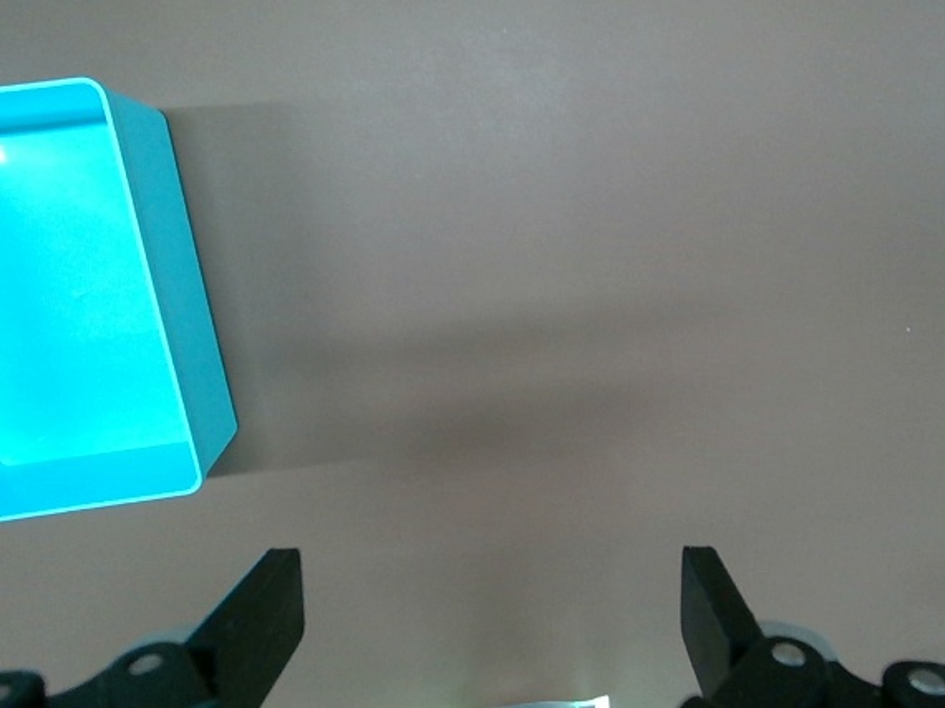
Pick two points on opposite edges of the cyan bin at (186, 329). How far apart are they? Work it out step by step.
Actual size ≈ 33.0 cm
Opposite edges: (118, 95), (118, 504)
Size in the image = 504 − 95 = 409 px
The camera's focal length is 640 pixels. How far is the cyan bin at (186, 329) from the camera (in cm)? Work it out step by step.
Distance from the camera = focal length × actual size / size in the image = 640 × 33.0 / 409 = 51.6 cm
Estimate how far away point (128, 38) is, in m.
0.515
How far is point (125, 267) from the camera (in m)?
0.557
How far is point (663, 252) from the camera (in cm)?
58.5
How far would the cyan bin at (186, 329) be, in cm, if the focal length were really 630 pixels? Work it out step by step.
Distance from the camera = focal length × actual size / size in the image = 630 × 33.0 / 409 = 50.8 cm
